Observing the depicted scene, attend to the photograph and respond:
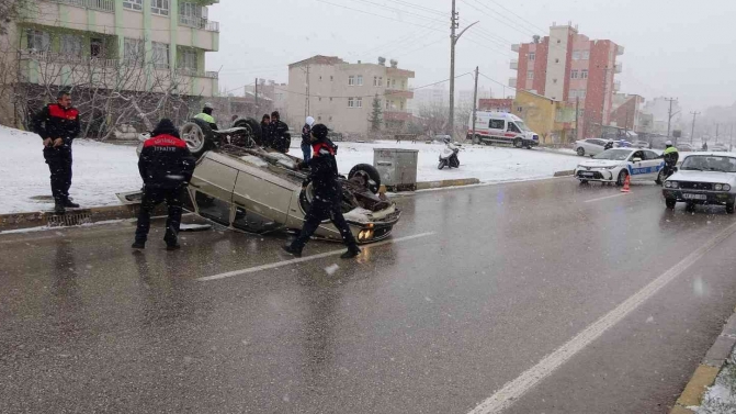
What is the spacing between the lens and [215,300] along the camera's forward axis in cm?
571

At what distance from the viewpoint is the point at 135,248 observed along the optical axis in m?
7.66

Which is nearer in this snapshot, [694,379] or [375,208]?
[694,379]

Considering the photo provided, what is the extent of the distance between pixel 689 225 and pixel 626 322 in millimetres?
7385

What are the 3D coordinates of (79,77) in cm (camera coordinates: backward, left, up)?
(-2381, 1141, 512)

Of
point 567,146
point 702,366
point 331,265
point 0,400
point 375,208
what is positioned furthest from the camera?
point 567,146

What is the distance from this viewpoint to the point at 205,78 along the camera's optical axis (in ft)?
131

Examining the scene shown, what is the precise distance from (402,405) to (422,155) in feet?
80.9

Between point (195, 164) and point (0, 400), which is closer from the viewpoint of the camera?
point (0, 400)

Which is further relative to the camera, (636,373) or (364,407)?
(636,373)

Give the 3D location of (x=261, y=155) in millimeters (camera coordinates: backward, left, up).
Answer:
(-9291, 1657, 802)

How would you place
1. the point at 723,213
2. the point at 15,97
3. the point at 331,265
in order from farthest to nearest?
the point at 15,97 > the point at 723,213 > the point at 331,265

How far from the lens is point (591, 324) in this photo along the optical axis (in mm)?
5427

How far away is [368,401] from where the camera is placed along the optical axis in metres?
3.73

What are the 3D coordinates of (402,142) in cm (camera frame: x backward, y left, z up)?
(-4118, -237, 449)

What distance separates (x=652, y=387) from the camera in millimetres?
4125

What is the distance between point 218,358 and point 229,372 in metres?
0.28

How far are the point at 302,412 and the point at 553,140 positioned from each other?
78.9 metres

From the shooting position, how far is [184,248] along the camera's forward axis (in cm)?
788

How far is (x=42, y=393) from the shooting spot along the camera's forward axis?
3664 millimetres

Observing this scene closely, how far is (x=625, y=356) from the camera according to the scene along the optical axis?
15.4 ft

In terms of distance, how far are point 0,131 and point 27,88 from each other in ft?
23.4

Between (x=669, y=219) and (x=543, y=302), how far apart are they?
8.00 metres
